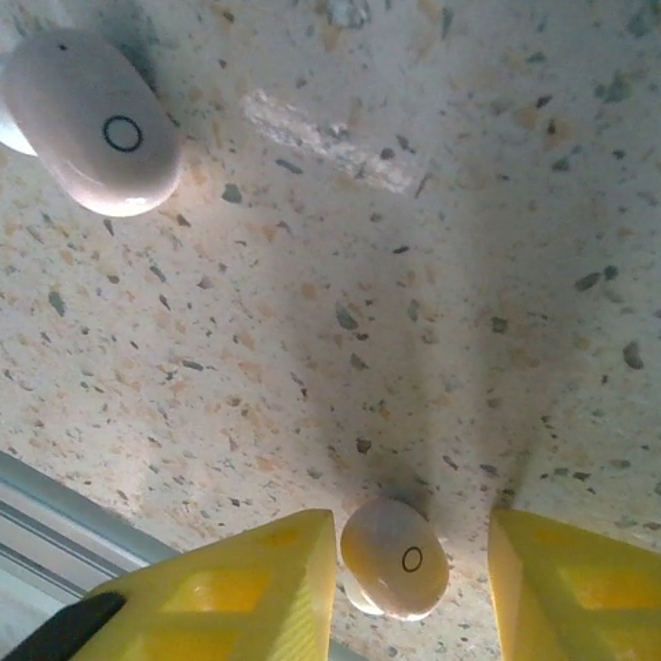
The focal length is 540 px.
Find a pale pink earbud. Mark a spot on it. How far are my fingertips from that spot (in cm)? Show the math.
Where the fingertips would meet: pixel (412, 536), depth ≈ 9.3 cm
Pale pink earbud: pixel (395, 558), depth ≈ 8.6 cm
Ahead = object depth - fingertip depth = 8.6 - 9.3 = -0.7 cm
Right of the fingertips ≈ -0.3 cm
Down from the fingertips ≈ 0.1 cm
Straight-line distance = sqrt(ahead^2 + right^2 + down^2) = sqrt((-0.7)^2 + (-0.3)^2 + 0.1^2) = 0.8 cm
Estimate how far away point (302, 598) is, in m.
0.07
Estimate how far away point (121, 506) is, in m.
0.13
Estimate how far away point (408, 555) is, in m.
0.09
